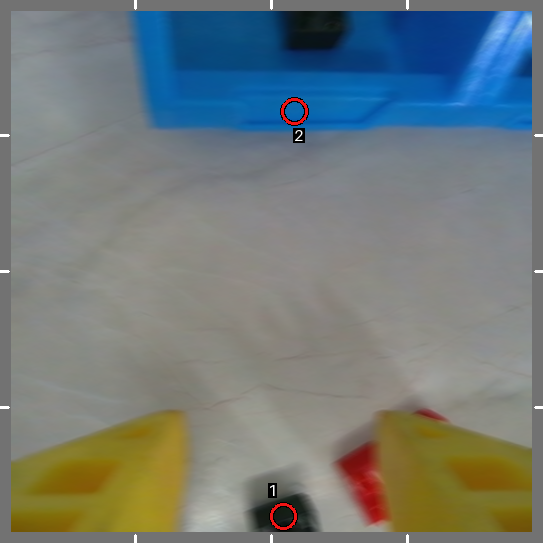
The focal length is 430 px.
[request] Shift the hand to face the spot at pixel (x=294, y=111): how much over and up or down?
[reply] The alignment correction needed for the spot at pixel (x=294, y=111) in the gripper frame is 0.8 centimetres to the right and 5.2 centimetres up.
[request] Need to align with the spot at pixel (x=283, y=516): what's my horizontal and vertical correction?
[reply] In the wrist camera view, aligning the jaws with the spot at pixel (x=283, y=516) takes a move of 0.3 centimetres to the right and 13.8 centimetres down.
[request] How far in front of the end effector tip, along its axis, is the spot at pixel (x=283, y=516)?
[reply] The remaining forward travel before the fingers are even with the spot at pixel (x=283, y=516) is 7.4 centimetres.
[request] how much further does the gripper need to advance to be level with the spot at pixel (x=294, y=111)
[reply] Projected onto the approach axis, the distance from the fingertips to the spot at pixel (x=294, y=111) comes to 15.0 centimetres.
